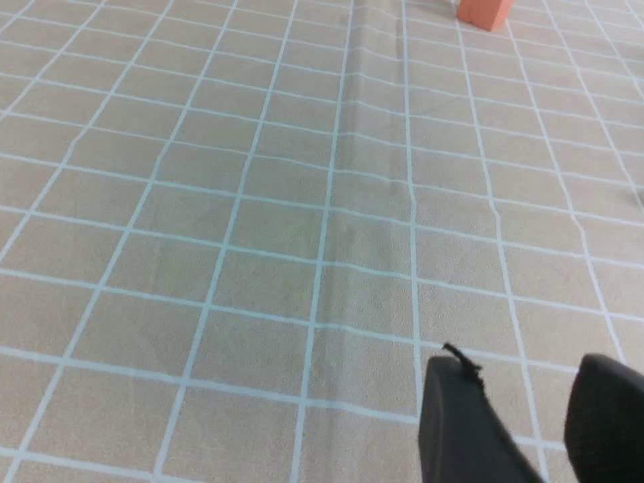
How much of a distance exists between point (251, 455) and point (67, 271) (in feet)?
0.40

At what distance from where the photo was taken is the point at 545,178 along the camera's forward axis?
392 millimetres

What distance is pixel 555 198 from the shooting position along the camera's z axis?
377mm

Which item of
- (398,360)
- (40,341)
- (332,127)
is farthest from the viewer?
(332,127)

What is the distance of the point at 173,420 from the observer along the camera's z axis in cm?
22.6

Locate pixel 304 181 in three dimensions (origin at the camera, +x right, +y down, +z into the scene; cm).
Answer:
(-1.0, -3.5, 34.9)

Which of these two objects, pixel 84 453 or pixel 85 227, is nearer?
pixel 84 453

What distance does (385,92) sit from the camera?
1.442 ft

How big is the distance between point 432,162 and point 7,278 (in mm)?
250

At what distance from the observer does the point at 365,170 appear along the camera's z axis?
14.41 inches

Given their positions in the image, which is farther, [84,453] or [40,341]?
[40,341]

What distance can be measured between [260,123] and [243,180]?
62mm

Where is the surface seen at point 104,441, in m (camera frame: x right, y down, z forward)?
(-0.079, 0.072, 0.216)

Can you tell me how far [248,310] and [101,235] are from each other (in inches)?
3.29

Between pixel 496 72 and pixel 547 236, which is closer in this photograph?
pixel 547 236

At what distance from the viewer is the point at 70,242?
284 millimetres

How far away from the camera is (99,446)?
0.21m

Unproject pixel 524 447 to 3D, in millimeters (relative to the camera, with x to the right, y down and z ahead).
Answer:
(80, 81, 245)

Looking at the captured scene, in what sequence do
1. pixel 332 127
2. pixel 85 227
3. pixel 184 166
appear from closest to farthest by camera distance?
1. pixel 85 227
2. pixel 184 166
3. pixel 332 127

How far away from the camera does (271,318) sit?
27.0 cm

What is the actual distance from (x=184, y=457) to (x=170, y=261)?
0.10 m

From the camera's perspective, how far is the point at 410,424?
24.3 centimetres

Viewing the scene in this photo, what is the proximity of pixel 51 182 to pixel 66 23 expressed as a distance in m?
0.19
